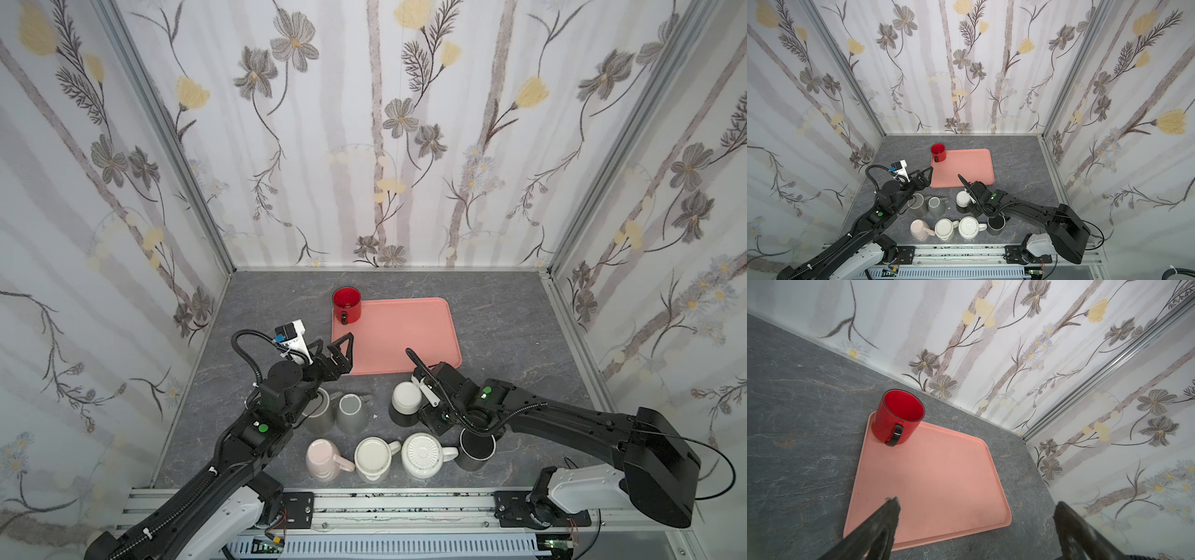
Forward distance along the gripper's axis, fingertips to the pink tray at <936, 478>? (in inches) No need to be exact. Depth-wise, along the approach, the pink tray at <936, 478> lies in front of the fingers by 8 inches.
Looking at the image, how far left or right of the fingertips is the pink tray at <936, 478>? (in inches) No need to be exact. The horizontal offset in the image from the tool tip to the pink tray at <936, 478> is 4 inches left.
